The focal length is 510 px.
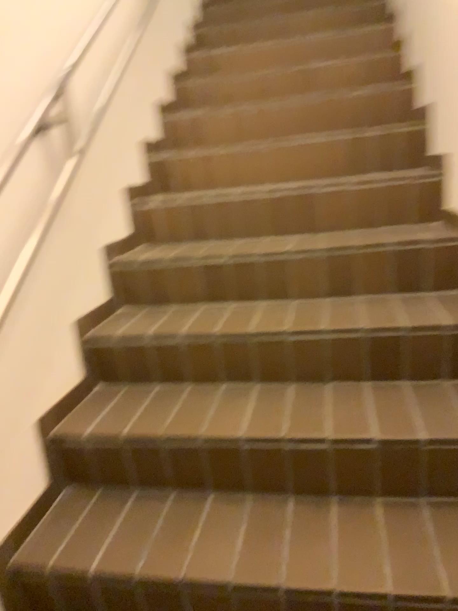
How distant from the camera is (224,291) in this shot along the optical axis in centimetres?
177

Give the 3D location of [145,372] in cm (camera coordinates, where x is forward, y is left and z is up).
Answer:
(161, 26, -23)

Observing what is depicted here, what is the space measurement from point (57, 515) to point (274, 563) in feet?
1.91

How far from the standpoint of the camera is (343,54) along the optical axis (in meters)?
2.62

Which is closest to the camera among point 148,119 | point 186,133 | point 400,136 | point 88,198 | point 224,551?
point 224,551

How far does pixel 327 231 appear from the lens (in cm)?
190

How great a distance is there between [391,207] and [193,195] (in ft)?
2.47

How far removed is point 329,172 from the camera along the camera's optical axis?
6.76ft

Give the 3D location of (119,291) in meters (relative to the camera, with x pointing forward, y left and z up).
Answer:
(1.82, 0.39, 0.03)

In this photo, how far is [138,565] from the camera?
1.12m

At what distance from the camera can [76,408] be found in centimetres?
150

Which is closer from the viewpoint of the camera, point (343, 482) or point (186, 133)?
point (343, 482)

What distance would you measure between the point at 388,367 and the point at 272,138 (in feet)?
3.90

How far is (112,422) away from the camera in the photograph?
143 centimetres

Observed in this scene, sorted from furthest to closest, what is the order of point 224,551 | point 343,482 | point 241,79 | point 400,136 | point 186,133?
point 241,79 → point 186,133 → point 400,136 → point 343,482 → point 224,551

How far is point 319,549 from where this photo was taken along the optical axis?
111cm

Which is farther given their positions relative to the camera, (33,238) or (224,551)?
(33,238)

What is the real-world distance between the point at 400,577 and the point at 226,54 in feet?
8.85

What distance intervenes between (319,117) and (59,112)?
3.87 feet

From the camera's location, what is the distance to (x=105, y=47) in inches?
71.3

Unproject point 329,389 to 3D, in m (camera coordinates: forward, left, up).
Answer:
(1.45, -0.29, -0.25)

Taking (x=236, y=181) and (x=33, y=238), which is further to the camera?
(x=236, y=181)

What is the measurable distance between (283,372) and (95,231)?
774mm
